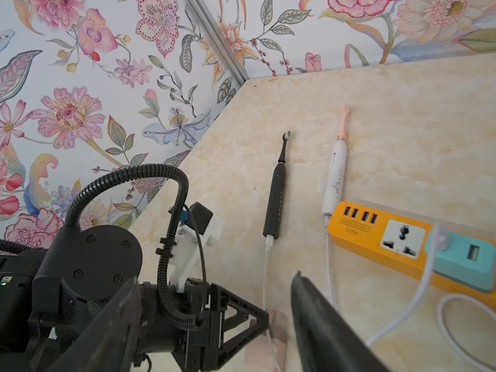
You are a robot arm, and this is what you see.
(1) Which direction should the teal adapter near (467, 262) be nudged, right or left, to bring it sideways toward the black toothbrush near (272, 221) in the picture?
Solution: left
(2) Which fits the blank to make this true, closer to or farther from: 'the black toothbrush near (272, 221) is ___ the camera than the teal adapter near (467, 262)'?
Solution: farther from
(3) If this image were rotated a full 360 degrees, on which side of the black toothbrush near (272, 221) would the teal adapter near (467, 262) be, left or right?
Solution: right
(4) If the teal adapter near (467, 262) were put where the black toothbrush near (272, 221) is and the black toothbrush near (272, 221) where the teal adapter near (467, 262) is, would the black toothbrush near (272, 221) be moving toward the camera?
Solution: yes
